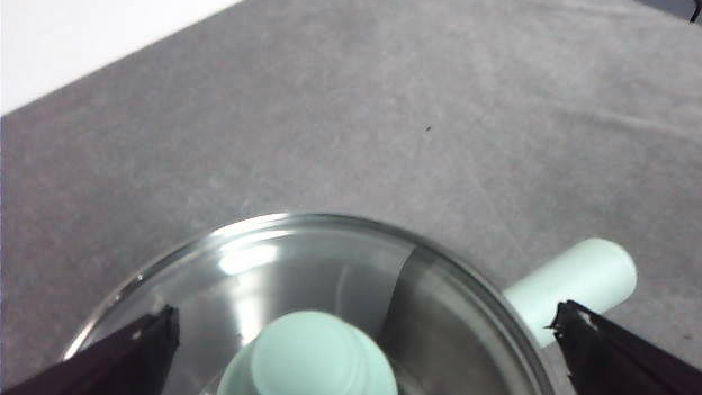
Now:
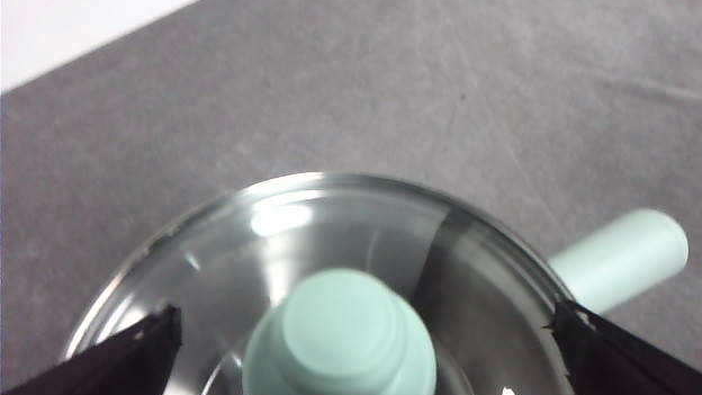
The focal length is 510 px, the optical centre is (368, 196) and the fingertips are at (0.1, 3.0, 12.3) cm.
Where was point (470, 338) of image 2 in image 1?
[435, 366]
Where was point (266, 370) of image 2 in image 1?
out of view
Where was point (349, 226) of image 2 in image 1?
[318, 263]
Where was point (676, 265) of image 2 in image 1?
[624, 292]
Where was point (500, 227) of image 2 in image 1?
[461, 264]
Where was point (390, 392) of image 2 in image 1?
out of view
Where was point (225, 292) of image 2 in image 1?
[197, 330]
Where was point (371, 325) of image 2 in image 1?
[334, 364]
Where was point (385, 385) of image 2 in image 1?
out of view
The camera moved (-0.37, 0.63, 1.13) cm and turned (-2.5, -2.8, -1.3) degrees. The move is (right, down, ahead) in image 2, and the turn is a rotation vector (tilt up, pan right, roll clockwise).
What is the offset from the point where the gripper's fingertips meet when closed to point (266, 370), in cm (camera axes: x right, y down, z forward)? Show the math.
Same point in image 1: out of view, so can't triangulate
Depth ≈ 12.5 cm
Right of the camera = (x − centre x) × depth ÷ focal length = (266 − 368) × 12.5 ÷ 510 = -2.5 cm
Down from the camera = (y − centre y) × depth ÷ focal length = (370 − 196) × 12.5 ÷ 510 = 4.3 cm
Offset = (right, down, depth) − fingertips = (-2.5, 4.3, 12.5) − (0.1, 3.0, 12.3) = (-2.6, 1.3, 0.2) cm
Between the fingers? maybe
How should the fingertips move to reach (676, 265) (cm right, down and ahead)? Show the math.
Same point in image 1: (624, 292)
Lens distortion: small
With the camera's turn undone = (624, 292) rotated by (2.5, 2.8, 1.3) degrees = (652, 277)
Shift in x = 652 − 676 = -24 px
Pixels from centre = 652 − 368 = 284 px
Depth = (focal length × move right − pixels from centre × move ahead) ÷ shift = (510 × (-0.37) − 284 × 1.13) ÷ (-24) = (-188.7 − 320.92) ÷ (-24) = -509.62 ÷ (-24) = 21.2 cm
Right of the camera = (x − centre x) × depth ÷ focal length = (676 − 368) × 21.2 ÷ 510 = 12.8 cm
Down from the camera = (y − centre y) × depth ÷ focal length = (265 − 196) × 21.2 ÷ 510 = 2.9 cm
Offset = (right, down, depth) − fingertips = (12.8, 2.9, 21.2) − (0.1, 3.0, 12.3) = (12.7, -0.1, 8.9) cm
Between the fingers? no
